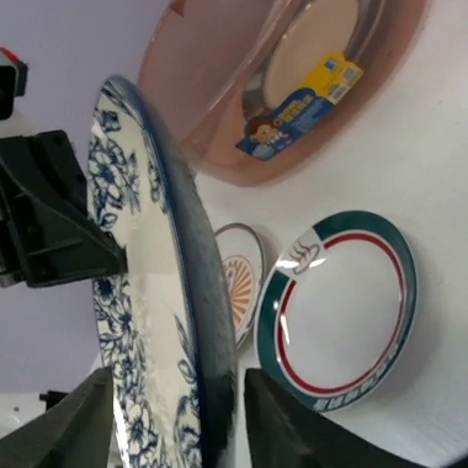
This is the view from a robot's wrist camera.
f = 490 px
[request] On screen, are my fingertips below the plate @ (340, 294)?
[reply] yes
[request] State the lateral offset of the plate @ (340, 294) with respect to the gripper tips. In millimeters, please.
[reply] right: 158
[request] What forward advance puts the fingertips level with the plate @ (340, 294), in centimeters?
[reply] 23.6
